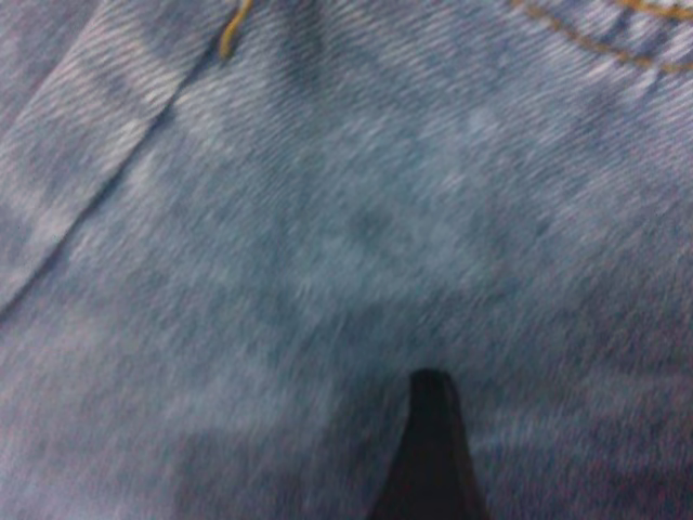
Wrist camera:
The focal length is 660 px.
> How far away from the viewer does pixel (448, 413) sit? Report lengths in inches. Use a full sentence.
Pixel (448, 413) is at a depth of 4.2 in.
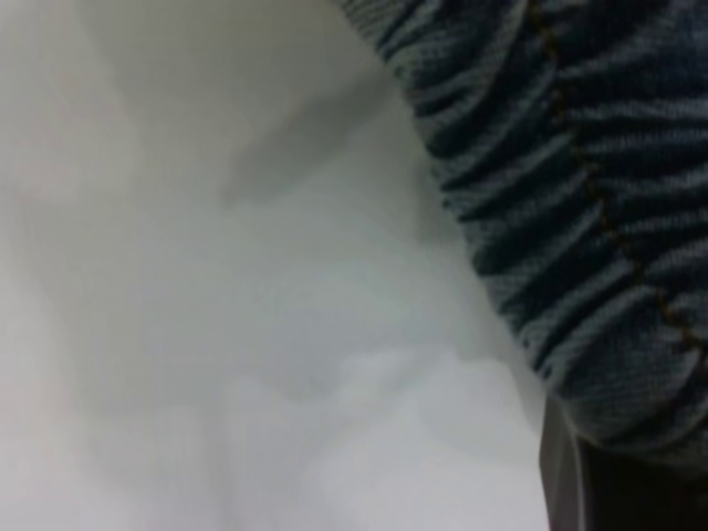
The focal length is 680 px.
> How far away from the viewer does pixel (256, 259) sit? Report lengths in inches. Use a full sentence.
Pixel (256, 259) is at a depth of 5.1 in.
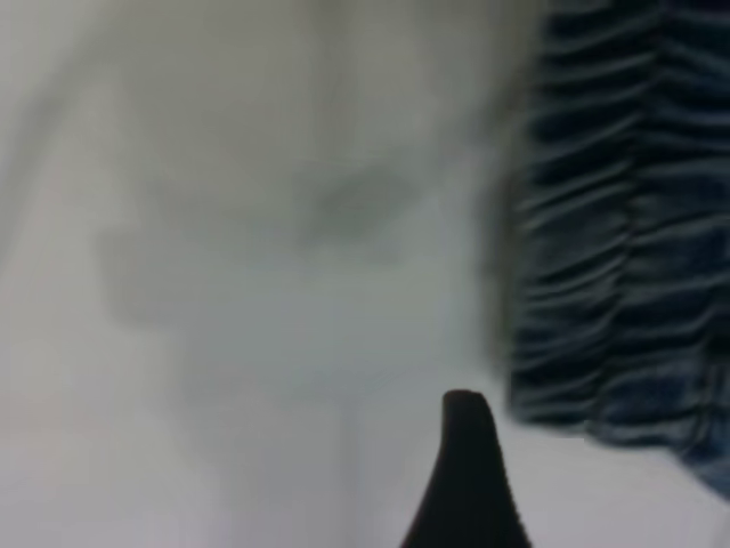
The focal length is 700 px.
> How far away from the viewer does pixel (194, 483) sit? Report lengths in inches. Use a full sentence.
Pixel (194, 483) is at a depth of 5.5 in.
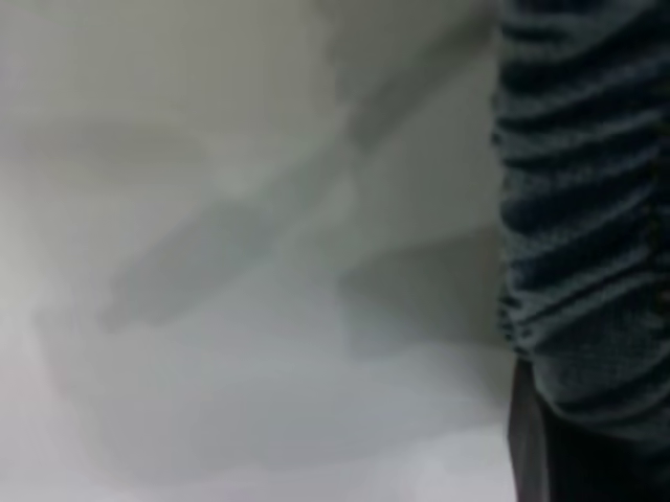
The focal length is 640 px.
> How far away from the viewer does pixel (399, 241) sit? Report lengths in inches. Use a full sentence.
Pixel (399, 241) is at a depth of 4.7 in.
